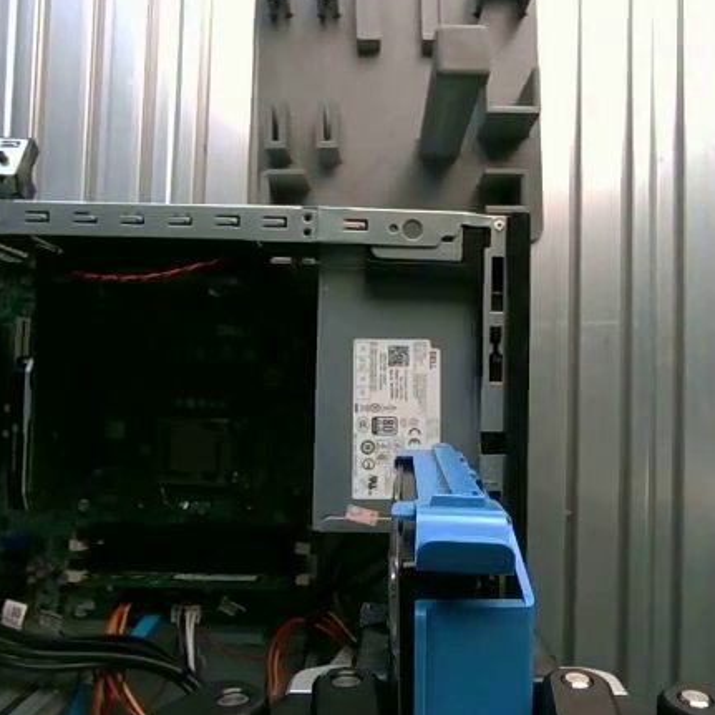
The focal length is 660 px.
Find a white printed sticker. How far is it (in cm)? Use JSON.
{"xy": [397, 370], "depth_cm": 31.9}
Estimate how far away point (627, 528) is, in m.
0.48
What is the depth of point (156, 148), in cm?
47.7
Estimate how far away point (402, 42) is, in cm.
48.1
